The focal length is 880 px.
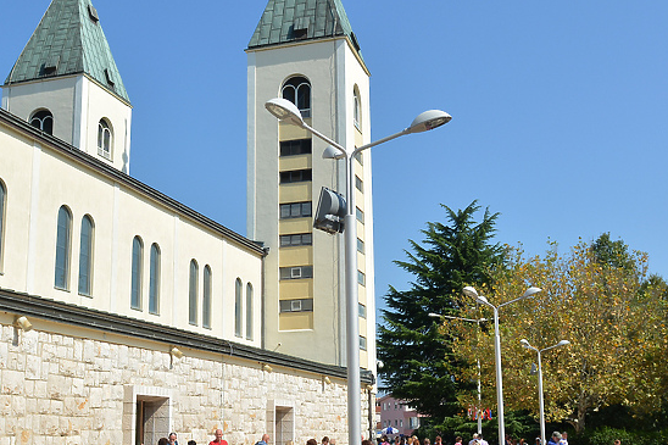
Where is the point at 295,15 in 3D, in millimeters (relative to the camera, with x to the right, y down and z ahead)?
(-1943, -10508, 44501)

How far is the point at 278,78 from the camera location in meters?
43.5

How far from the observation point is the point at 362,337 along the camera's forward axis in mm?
44546

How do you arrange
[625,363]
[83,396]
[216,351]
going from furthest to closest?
[625,363]
[216,351]
[83,396]

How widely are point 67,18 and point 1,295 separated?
3397 centimetres

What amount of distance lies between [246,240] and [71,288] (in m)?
14.5

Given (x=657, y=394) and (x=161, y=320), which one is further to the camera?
(x=657, y=394)

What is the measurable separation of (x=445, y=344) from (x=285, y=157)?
18.6m

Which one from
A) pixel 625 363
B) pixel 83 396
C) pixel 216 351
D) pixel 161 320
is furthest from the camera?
pixel 625 363

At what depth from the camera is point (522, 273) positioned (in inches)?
1792

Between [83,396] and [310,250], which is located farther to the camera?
[310,250]

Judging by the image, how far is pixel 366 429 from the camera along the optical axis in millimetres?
43478

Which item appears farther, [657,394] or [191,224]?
[657,394]

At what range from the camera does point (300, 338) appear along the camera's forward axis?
41197mm

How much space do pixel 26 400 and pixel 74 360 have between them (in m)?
1.71

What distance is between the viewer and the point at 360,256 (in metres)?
44.6

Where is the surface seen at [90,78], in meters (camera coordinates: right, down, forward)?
(-12.24, -7.25, 44.49)

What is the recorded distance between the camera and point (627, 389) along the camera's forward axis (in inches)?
1620

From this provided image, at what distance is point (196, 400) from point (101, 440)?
13.9 ft

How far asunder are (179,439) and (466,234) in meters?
39.3

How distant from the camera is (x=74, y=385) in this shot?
1818 cm

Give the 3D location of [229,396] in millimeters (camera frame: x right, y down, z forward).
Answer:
(-2900, 4854, 24724)

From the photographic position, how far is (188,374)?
22.6 m
